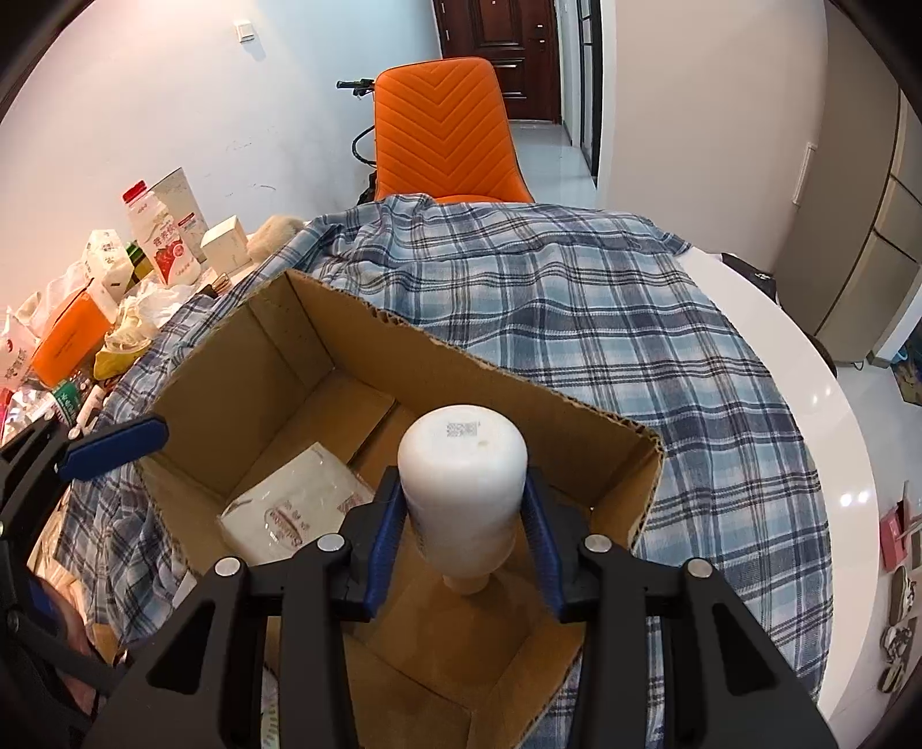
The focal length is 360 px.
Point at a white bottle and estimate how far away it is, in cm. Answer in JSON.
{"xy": [462, 458], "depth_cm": 9.5}
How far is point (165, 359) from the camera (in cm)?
27.8
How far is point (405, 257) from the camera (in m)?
0.333
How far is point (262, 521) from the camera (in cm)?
13.0
